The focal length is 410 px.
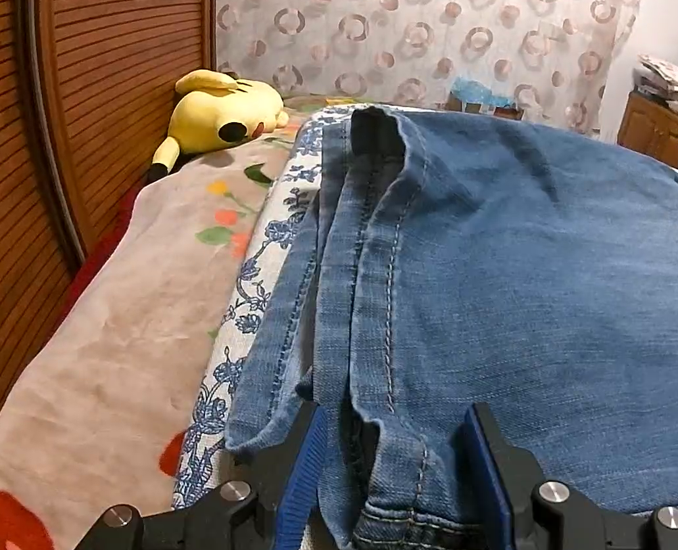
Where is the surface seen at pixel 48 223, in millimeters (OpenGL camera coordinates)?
(-476, 96, -540)

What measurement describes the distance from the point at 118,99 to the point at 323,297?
752 mm

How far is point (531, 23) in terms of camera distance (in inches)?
62.49

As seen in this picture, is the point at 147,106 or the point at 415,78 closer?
the point at 147,106

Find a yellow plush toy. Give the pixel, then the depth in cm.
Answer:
[221, 113], 81.1 cm

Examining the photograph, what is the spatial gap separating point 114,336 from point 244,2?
186.9 cm

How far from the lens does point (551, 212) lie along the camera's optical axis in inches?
7.29

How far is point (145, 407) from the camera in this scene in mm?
395

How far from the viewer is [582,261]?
0.160m

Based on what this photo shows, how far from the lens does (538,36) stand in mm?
1619

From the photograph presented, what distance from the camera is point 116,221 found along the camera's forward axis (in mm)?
701

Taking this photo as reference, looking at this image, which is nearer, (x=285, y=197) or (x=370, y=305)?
(x=370, y=305)

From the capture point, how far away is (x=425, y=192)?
0.172 metres

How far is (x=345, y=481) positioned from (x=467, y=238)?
113mm

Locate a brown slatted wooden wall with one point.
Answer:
[11,172]

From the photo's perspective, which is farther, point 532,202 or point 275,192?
point 275,192

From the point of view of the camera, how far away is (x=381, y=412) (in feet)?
0.348

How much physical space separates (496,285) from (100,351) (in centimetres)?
48.7

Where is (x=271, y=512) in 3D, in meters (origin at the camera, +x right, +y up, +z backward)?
(-0.014, -0.044, -0.067)
